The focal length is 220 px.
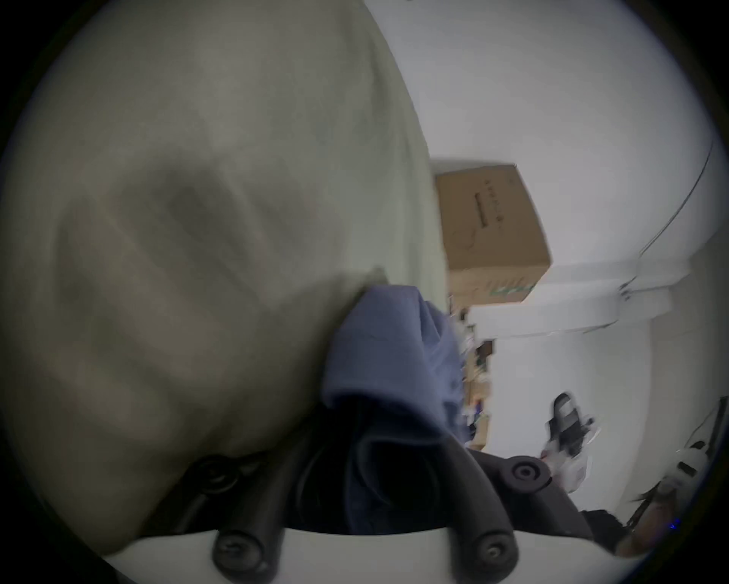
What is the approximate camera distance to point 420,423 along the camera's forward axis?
0.219 ft

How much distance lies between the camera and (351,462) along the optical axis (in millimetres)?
68

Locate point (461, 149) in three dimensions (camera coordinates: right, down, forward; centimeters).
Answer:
(48.7, -72.3, 86.4)

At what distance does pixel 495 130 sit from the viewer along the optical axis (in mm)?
708

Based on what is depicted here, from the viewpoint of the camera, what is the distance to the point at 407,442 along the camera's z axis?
6.3cm

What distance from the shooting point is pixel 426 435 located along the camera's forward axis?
64mm

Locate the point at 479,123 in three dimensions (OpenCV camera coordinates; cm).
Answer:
(52.9, -78.2, 70.2)

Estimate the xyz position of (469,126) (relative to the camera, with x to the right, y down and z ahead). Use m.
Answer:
(0.484, -0.772, 0.731)

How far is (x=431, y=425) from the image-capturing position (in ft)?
0.21

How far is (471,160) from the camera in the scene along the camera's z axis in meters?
0.92

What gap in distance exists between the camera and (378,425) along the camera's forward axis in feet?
0.23

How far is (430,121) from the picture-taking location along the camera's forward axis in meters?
0.75
